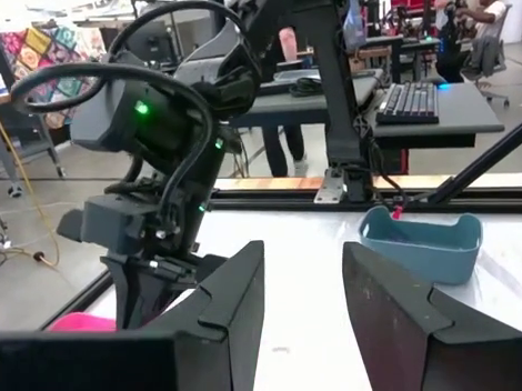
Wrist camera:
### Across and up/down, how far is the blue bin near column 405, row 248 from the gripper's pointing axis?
16.0 centimetres right, 16.6 centimetres down

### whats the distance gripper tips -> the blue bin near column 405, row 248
approx. 38.8 centimetres

